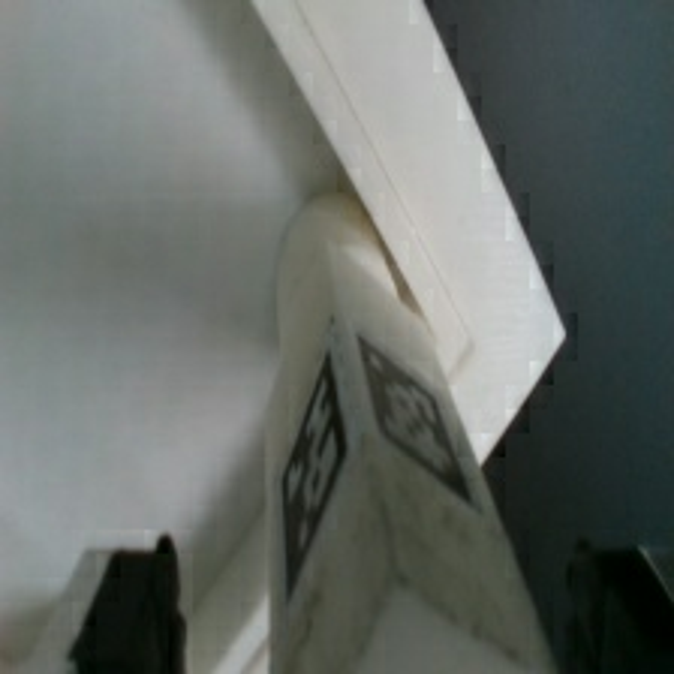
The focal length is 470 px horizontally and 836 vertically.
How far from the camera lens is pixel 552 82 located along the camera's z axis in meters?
0.146

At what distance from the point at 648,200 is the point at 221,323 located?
145mm

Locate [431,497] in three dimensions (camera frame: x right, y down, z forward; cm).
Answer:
(1.4, 1.5, 7.4)

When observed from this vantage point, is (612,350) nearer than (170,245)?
No

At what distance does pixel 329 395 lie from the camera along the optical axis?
3.31 inches

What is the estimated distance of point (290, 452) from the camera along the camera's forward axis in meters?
0.085

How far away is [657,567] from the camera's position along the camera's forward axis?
3.08 inches

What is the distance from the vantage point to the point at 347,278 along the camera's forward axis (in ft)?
0.340

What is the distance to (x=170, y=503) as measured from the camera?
0.161m

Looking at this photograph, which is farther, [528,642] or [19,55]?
[19,55]

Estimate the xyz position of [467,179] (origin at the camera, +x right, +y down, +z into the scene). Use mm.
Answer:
(31, -21, 119)

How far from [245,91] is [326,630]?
91 millimetres

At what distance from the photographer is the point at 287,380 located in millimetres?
96

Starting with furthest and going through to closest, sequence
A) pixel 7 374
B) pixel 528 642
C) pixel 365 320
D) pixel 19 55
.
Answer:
1. pixel 7 374
2. pixel 19 55
3. pixel 365 320
4. pixel 528 642

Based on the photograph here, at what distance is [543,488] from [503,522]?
1.7 centimetres

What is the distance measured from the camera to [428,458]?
8.1cm

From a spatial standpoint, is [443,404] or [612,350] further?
[612,350]

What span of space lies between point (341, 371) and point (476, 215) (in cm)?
5.4

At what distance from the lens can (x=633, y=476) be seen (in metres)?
0.196

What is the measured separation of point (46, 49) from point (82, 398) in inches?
2.30

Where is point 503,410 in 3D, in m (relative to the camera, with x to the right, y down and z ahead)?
(0.047, 0.013, 0.138)

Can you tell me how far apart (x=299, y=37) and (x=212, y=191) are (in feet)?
0.147

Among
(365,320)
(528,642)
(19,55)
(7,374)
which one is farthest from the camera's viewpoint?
(7,374)
